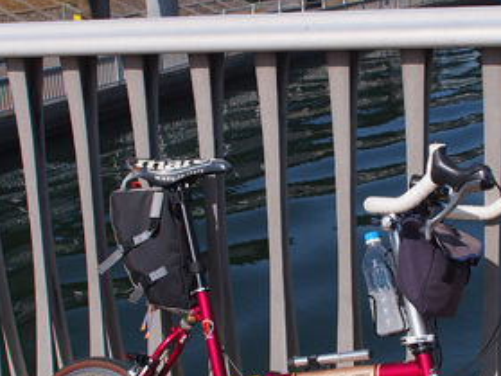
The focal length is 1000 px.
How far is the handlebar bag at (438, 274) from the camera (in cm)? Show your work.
Edge pixels: (424, 218), (424, 319)
Actual size ≈ 24.1 cm
Size in pixels = 319 - 218 = 101 px
Distance = focal length × actual size / size in pixels = 1000 × 24.1 / 101 = 238.6 cm
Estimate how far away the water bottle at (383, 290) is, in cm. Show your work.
Edge pixels: (369, 232), (393, 335)
Actual size ≈ 26.8 cm
Size in pixels = √((393 - 369)² + (335 - 232)²) = 106 px
Distance = focal length × actual size / size in pixels = 1000 × 26.8 / 106 = 252.8 cm
